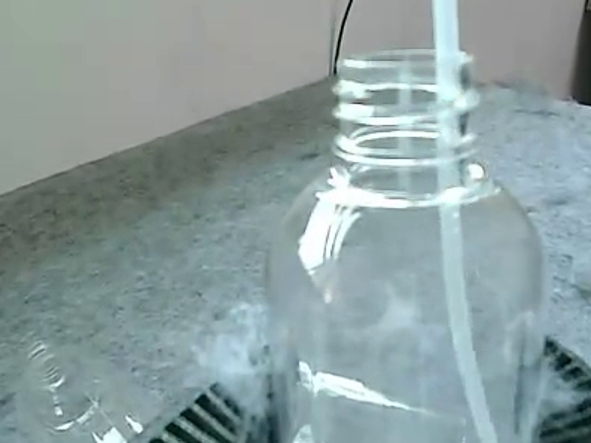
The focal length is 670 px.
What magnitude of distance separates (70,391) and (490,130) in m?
0.409

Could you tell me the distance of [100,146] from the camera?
0.550m

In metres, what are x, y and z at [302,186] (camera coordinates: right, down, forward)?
(0.006, -0.026, 0.495)

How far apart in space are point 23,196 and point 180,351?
8.95 inches

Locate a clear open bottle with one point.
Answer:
[401, 330]

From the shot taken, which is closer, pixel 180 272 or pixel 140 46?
pixel 180 272

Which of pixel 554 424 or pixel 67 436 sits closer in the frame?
pixel 554 424

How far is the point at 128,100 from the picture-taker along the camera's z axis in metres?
0.557

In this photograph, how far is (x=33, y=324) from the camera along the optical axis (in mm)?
361

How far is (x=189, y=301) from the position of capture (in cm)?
37.3

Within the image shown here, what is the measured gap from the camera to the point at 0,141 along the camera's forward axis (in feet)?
1.615

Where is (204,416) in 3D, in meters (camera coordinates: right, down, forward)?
(-0.015, 0.032, 0.109)

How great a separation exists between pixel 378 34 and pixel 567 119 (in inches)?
10.07

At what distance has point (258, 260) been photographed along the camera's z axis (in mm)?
408

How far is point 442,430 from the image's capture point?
0.106 metres

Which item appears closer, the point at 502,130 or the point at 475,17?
the point at 502,130

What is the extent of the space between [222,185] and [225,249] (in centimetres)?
9.3

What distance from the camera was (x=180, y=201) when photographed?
481 mm
